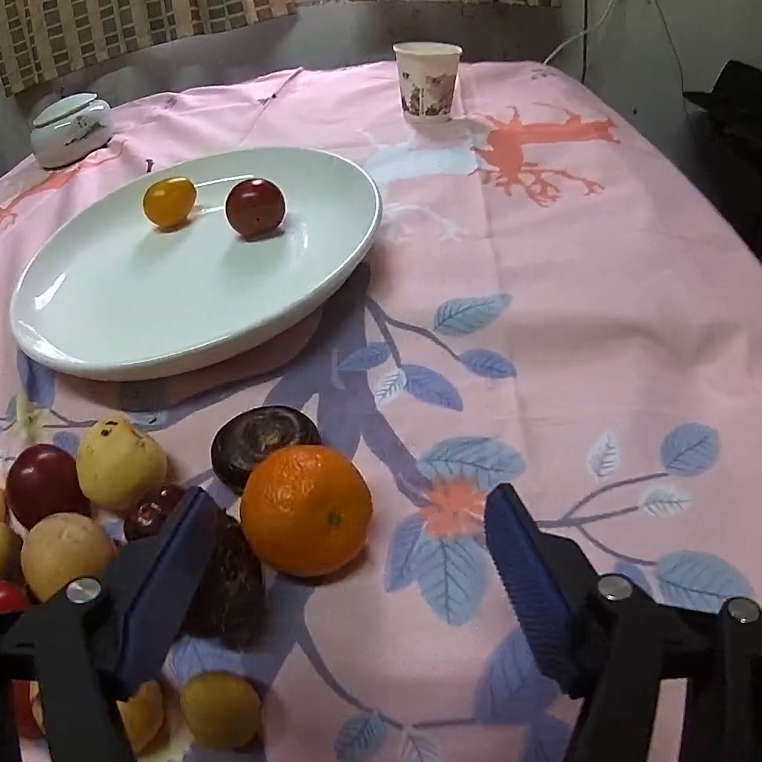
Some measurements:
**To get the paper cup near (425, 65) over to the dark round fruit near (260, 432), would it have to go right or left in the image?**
left

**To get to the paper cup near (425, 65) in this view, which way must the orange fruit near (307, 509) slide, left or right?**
right

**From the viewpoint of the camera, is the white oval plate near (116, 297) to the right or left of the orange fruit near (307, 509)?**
left

